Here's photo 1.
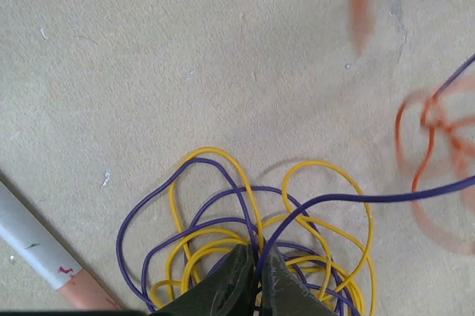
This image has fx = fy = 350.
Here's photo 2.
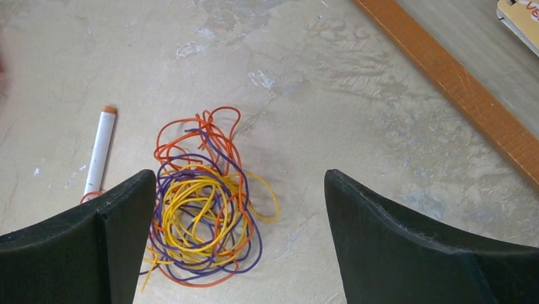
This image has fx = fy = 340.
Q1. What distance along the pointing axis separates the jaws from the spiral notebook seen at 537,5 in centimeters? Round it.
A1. 13 cm along the approach axis.

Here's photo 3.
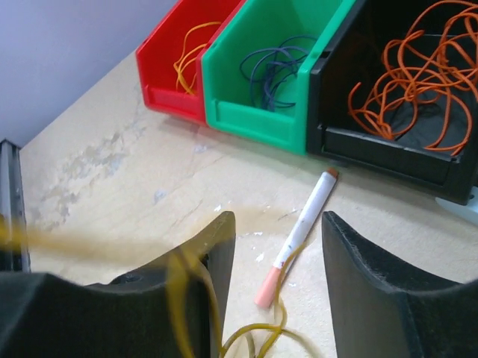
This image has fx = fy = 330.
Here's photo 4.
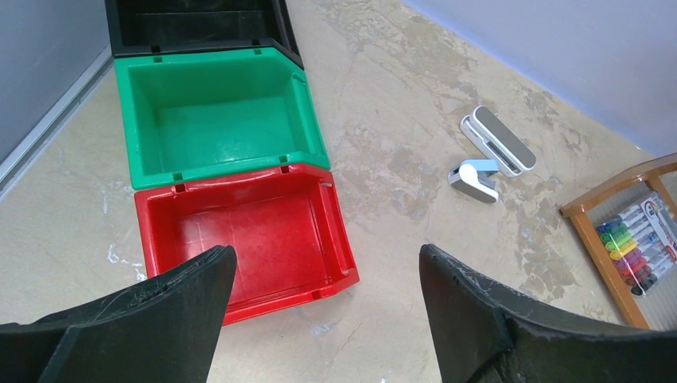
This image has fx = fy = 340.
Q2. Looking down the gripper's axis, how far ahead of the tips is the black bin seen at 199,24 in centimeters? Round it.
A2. It's 34 cm.

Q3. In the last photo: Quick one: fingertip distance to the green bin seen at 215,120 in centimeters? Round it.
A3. About 29 cm straight-line.

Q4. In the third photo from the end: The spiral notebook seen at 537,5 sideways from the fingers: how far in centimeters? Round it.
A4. Probably 20 cm to the right.

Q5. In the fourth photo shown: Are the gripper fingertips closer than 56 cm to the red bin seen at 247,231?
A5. Yes

